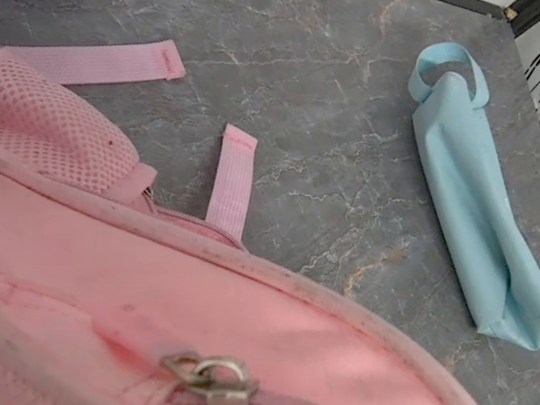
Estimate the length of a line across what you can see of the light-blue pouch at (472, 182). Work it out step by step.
Real span: about 26.5 cm
Edges: (429, 47), (525, 347)
Span in pixels = sqrt((525 - 429)^2 + (347 - 47)^2) = 315 px
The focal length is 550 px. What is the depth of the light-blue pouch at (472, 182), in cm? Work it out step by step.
Distance = focal length * real span / span in pixels = 550 * 26.5 / 315 = 46.3 cm
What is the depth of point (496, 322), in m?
0.48
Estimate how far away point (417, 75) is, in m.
0.49
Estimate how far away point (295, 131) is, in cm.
44.3
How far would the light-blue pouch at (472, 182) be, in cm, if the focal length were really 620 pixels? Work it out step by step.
Distance = focal length * real span / span in pixels = 620 * 26.5 / 315 = 52.2 cm
